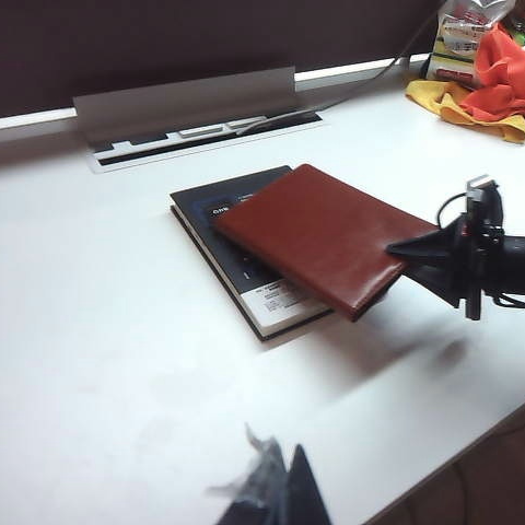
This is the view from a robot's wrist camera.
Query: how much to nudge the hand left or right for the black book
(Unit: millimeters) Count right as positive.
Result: -60
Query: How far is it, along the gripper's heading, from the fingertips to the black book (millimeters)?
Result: 377
